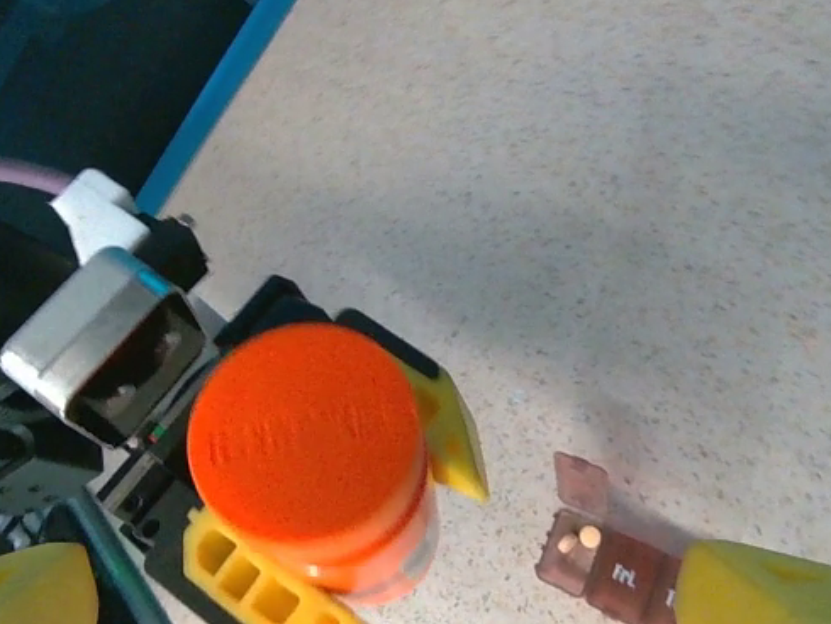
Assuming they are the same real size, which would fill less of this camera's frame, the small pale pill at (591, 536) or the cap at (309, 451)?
the small pale pill
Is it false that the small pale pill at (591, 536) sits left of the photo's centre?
yes
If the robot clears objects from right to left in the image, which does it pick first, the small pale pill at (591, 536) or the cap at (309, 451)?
the small pale pill
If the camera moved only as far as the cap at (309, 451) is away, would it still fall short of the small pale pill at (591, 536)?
yes
